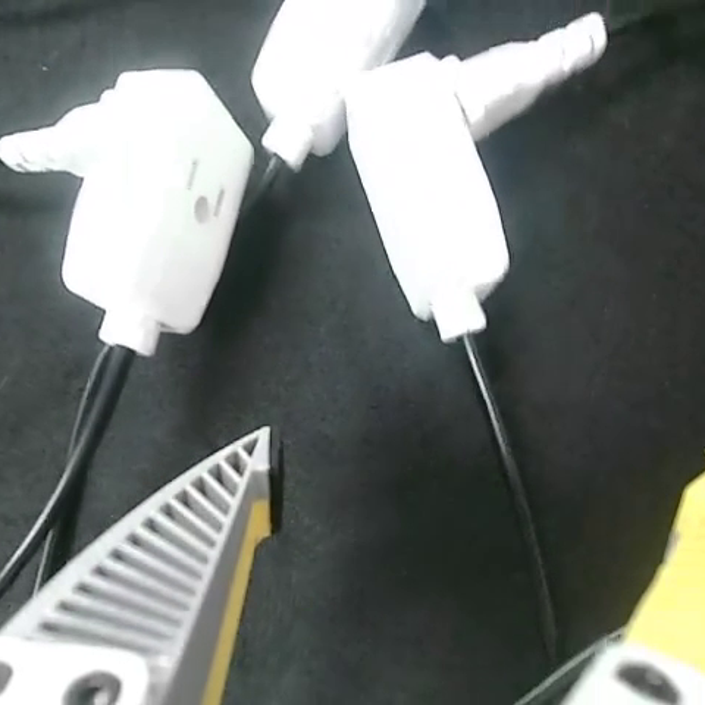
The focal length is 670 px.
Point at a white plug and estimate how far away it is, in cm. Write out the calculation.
Position in the image: (159, 153)
Edge pixels: (99, 102), (206, 306)
Apparent span = √((206 − 99)² + (306 − 102)²) = 230 px
Physical span ≈ 4.8 cm
Distance from the camera = focal length × physical span ÷ apparent span = 670 × 4.8 ÷ 230 = 14.0 cm
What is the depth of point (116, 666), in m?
0.073
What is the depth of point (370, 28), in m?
0.144
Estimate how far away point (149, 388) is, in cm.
16.3
